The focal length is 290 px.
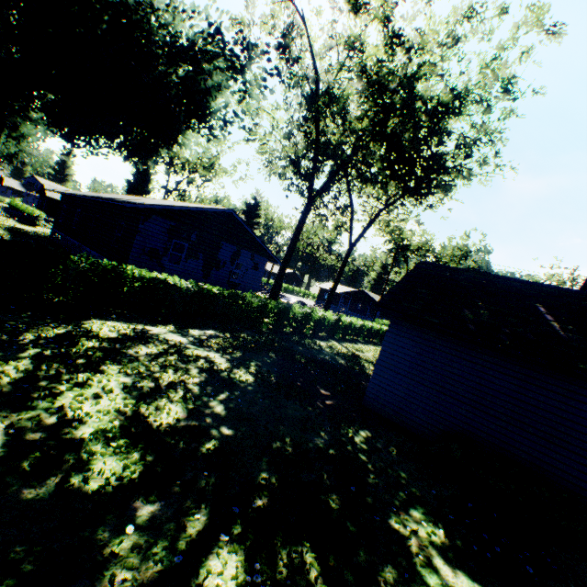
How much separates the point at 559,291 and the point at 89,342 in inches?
556

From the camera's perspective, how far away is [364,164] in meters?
20.6

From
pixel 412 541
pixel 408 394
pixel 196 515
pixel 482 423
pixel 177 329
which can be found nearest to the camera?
pixel 196 515

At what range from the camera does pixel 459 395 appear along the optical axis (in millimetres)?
8440

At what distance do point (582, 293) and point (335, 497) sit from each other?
32.0 ft

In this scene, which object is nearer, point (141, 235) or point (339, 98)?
point (141, 235)

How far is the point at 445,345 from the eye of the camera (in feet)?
29.1

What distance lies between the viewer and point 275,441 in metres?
6.07

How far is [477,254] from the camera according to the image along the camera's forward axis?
72.2 m

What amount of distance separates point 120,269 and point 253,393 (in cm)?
768

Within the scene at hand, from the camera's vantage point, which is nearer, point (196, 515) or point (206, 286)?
point (196, 515)

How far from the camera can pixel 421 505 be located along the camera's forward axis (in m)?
5.57

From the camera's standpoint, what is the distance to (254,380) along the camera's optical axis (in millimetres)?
9117

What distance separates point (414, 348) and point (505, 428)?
2.98 metres

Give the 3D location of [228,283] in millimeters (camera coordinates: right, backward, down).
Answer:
(-4854, -21836, -738)

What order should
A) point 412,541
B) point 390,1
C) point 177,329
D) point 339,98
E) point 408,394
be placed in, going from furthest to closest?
point 339,98 → point 390,1 → point 177,329 → point 408,394 → point 412,541

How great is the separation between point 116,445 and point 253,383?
464 centimetres

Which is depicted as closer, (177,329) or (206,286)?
(177,329)

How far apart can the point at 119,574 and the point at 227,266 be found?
1933 centimetres

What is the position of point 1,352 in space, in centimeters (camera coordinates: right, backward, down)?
(-610, -613, 123)

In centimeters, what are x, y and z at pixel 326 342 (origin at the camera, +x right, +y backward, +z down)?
(234, -2086, 347)

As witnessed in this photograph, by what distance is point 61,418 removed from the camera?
4750 mm

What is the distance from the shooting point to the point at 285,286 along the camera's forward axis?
79375mm
